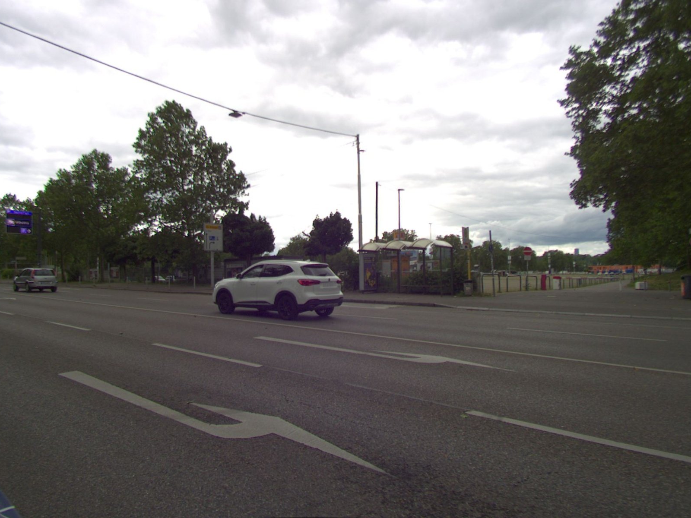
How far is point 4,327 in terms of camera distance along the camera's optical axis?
1011cm

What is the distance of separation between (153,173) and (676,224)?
48076mm

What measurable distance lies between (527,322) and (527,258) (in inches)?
801

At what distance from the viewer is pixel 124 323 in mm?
10664

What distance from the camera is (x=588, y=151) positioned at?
81.5 feet

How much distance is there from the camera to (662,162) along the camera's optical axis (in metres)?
21.0

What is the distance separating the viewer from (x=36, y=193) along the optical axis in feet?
163

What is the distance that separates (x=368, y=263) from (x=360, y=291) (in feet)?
41.5

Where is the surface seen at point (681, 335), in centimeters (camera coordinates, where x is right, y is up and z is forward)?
(725, -160, 995)

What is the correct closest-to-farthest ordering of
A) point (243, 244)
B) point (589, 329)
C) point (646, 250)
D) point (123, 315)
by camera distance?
point (589, 329)
point (123, 315)
point (243, 244)
point (646, 250)

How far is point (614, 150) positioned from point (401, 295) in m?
11.8

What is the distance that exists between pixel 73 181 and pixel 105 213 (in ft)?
20.3

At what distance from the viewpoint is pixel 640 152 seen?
21.1 meters

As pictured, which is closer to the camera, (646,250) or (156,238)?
(156,238)

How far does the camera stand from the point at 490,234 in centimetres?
2158

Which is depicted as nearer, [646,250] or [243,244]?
[243,244]

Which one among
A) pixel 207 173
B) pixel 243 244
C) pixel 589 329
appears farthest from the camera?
pixel 207 173

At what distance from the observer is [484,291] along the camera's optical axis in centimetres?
2387

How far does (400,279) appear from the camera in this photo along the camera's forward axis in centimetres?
2444

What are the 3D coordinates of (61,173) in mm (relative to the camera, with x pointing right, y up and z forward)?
(-29925, 8779, 43310)

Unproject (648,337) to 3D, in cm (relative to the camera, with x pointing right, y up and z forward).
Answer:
(610, -154, 922)

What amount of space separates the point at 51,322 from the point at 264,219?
21117 mm

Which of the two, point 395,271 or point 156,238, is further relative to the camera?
point 156,238
